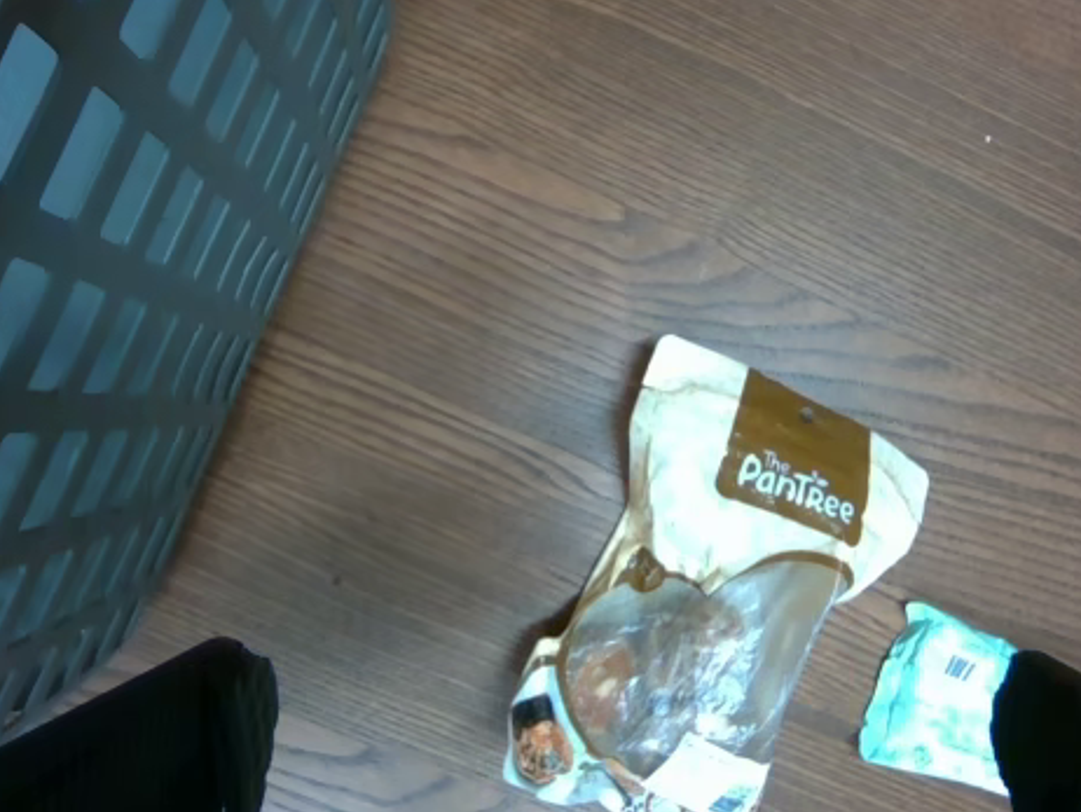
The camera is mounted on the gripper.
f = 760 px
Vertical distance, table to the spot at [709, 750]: 4.7cm
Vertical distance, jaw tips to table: 27.5cm
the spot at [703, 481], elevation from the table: 4.2cm
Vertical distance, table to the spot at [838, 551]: 5.2cm
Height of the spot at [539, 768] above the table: 3.5cm
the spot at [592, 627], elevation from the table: 1.6cm
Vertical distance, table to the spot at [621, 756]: 4.0cm
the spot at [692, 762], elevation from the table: 4.7cm
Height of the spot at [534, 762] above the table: 3.6cm
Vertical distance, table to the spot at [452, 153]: 0.0cm
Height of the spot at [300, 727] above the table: 0.0cm
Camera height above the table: 37.1cm
